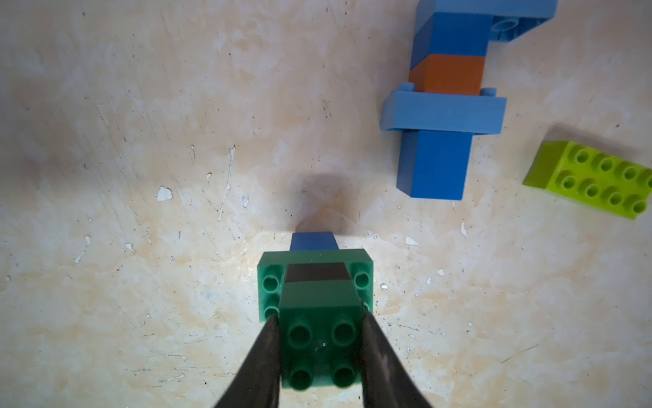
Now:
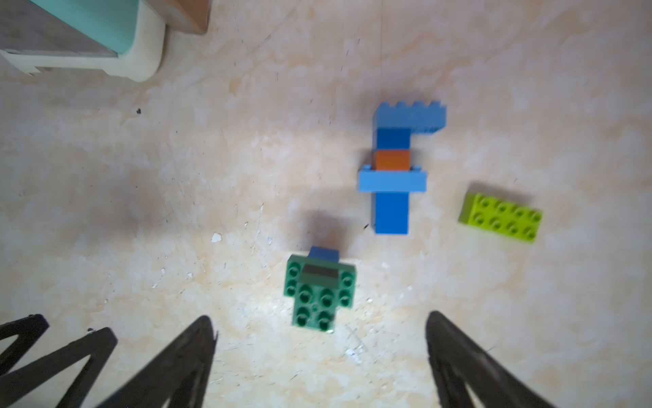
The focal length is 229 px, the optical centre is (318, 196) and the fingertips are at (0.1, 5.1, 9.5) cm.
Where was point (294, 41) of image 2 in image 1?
out of view
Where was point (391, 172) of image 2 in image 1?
[448, 98]
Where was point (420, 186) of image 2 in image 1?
[493, 122]
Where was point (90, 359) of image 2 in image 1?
out of view
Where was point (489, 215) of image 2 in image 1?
[582, 175]
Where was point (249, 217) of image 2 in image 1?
[214, 165]
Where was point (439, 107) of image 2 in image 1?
out of view
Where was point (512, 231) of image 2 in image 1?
[611, 200]
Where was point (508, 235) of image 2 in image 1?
[597, 206]
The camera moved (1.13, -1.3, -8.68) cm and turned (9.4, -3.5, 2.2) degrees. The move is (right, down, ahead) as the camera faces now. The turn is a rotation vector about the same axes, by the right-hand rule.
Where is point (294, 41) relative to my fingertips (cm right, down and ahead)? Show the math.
Same point in image 1: out of view, so can't triangulate
Estimated depth ~ 25.6 cm
Right of the camera ~ -2.6 cm
Down from the camera ~ -16.1 cm
Offset = (right, down, depth) - fingertips = (-2.6, -16.1, 25.6) - (0.1, 5.1, 9.5) = (-2.7, -21.2, 16.1) cm
Between the fingers? no
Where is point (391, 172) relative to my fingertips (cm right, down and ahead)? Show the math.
Same point in image 1: (448, 98)
Lens distortion: small
Without the rotation = (448, 98) rotated by (-9.4, 3.5, -2.2) degrees = (456, 132)
Disparity in x = 456 - 391 = 65 px
Pixels from centre = 456 - 318 = 138 px
Depth = (focal length * move right - pixels from centre * move ahead) / disparity = (229 * 1.13 - 138 * (-8.68)) / 65 = (258.77 - (-1197.84)) / 65 = 1456.61 / 65 = 22.4 cm
Right of the camera ~ 7.2 cm
Down from the camera ~ -2.1 cm
Offset = (right, down, depth) - fingertips = (7.2, -2.1, 22.4) - (0.1, 5.1, 9.5) = (7.1, -7.2, 12.9) cm
Between the fingers? no
